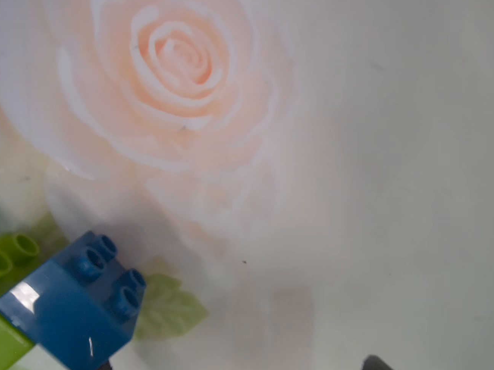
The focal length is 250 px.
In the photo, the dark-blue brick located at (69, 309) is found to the left of the gripper.
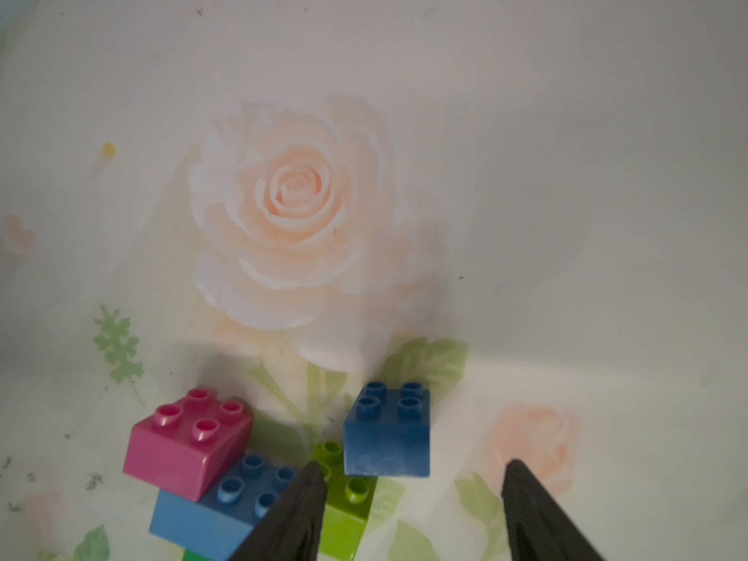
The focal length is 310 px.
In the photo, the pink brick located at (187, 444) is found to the left of the gripper.
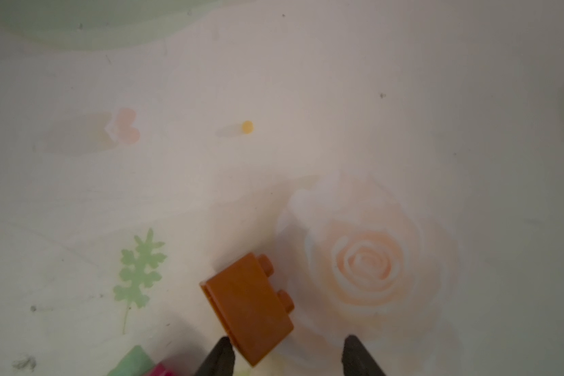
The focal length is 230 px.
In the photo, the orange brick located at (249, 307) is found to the left of the gripper.
